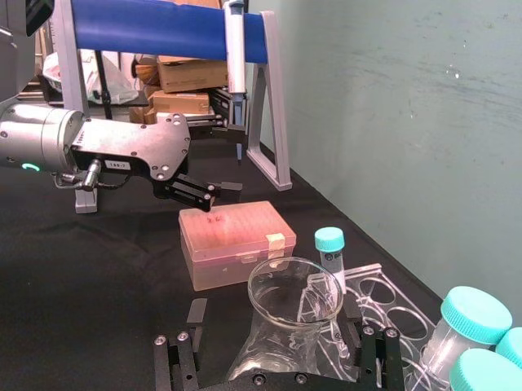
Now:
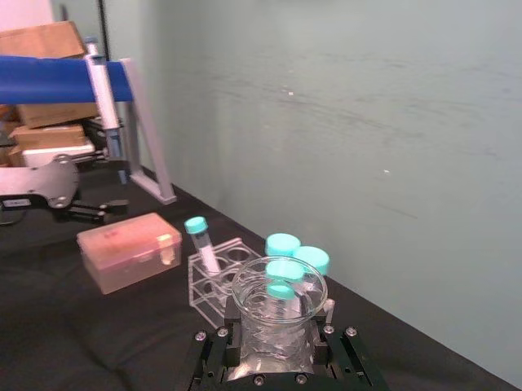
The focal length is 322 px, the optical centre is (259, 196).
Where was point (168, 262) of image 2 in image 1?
[274, 266]
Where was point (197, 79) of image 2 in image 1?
[334, 53]
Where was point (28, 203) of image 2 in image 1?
[129, 167]
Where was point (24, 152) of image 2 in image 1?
[157, 114]
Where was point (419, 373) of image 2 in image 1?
out of view
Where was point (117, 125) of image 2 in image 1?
[243, 91]
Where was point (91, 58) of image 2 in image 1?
[231, 5]
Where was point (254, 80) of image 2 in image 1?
[408, 56]
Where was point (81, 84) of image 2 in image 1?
[215, 38]
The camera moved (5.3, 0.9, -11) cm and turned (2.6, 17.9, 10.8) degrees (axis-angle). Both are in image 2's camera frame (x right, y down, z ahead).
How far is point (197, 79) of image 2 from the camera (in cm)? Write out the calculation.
Same point in image 1: (334, 53)
Lens distortion: small
Without the rotation = (334, 53) rotated by (-2.6, -17.9, -10.8) degrees = (206, 70)
Shift in x = 206 − 197 = 9 px, too small to triangulate
Estimated depth ≈ 115.8 cm
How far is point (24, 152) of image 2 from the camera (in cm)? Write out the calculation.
Same point in image 1: (157, 114)
Lens distortion: small
Without the rotation = (157, 114) rotated by (-2.6, -17.9, -10.8) degrees = (16, 151)
Shift in x = 16 − 24 = -8 px, too small to triangulate
Estimated depth ≈ 155.2 cm
